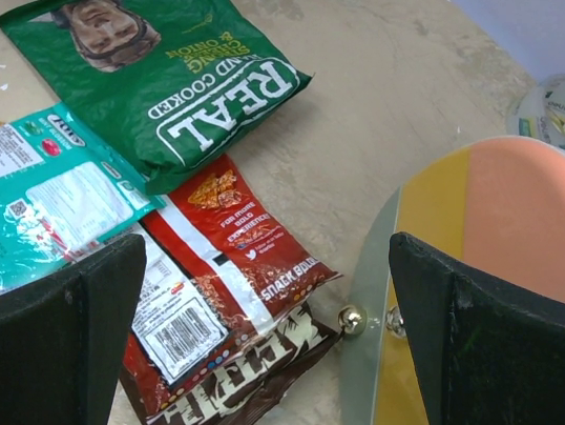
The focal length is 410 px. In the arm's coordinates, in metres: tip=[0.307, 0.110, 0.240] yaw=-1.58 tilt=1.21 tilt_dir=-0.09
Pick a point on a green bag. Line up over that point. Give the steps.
Green bag: at (144, 46)
Going straight down, the gripper lands at: (223, 286)
Error right in the picture ≈ -0.079 m
Error up in the picture ≈ 0.226 m
Picture right, in the arm's axes = (cos(yaw), sin(yaw)) = (cos(-1.58), sin(-1.58)) = (-0.009, -1.000)
Picture up, in the arm's axes = (-sin(yaw), cos(yaw)) = (1.000, -0.009)
Move = error right × picture right + error up × picture up = -0.079 × (-0.009, -1.000) + 0.226 × (1.000, -0.009) = (0.227, 0.077) m
New position = tip + move = (0.307, 0.110) + (0.227, 0.077) = (0.534, 0.187) m
Length of the move = √(0.227² + 0.077²) = 0.240 m
Already lined up (within 0.02 m)? 0.240 ≥ 0.02, so no
